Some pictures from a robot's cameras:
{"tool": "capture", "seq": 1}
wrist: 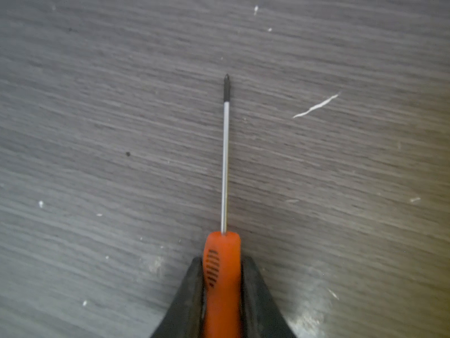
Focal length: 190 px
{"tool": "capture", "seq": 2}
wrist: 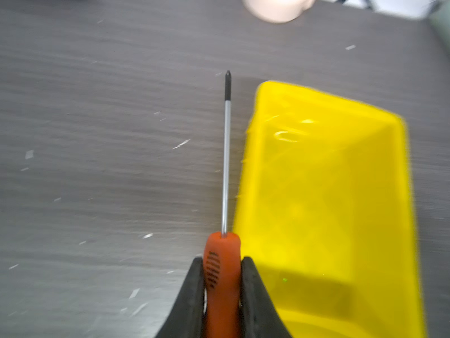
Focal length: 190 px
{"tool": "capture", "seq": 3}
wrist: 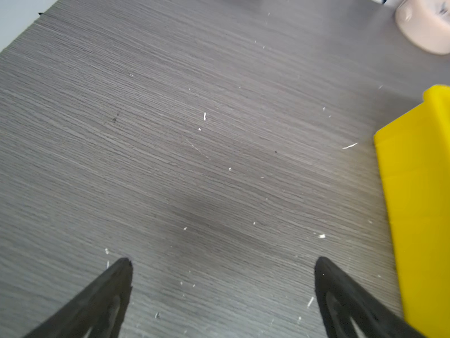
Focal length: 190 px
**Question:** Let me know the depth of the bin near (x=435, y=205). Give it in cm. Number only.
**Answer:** 17.7

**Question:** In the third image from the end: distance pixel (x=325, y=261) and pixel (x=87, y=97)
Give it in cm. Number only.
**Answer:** 14.4

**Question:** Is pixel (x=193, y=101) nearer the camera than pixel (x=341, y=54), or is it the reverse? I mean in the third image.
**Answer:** pixel (x=193, y=101)

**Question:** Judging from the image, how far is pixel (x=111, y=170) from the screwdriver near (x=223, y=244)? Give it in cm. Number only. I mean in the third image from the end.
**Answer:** 6.8

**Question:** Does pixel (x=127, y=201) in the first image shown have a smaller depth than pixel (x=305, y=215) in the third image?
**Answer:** Yep.

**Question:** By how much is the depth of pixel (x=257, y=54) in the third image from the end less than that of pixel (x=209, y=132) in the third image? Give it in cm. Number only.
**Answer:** 12.4

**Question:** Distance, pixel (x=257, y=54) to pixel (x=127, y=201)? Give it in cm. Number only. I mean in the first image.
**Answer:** 9.7

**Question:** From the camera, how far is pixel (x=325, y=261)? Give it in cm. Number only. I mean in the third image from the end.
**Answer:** 9.2

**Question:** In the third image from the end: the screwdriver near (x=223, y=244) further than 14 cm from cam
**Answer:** Nope.

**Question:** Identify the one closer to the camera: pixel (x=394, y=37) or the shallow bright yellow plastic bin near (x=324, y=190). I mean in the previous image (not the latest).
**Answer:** shallow bright yellow plastic bin near (x=324, y=190)

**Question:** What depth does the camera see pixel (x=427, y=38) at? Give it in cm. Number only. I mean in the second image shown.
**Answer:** 41.6

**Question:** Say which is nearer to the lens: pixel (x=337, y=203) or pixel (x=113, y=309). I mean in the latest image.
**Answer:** pixel (x=113, y=309)

